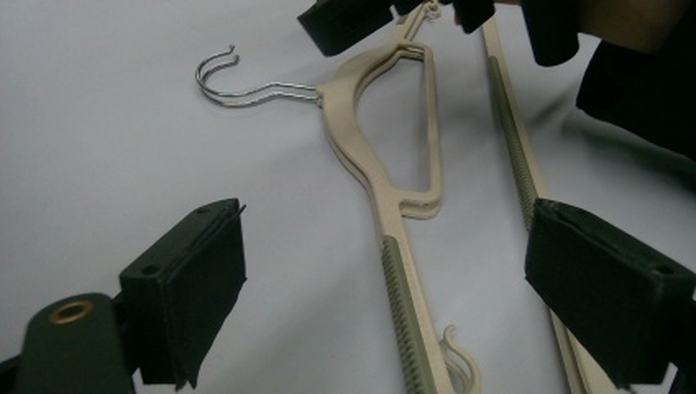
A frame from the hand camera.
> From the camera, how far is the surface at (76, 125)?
194 millimeters
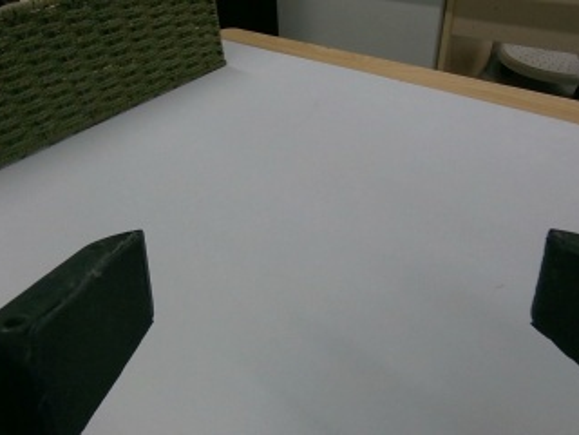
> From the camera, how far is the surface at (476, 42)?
1588 millimeters
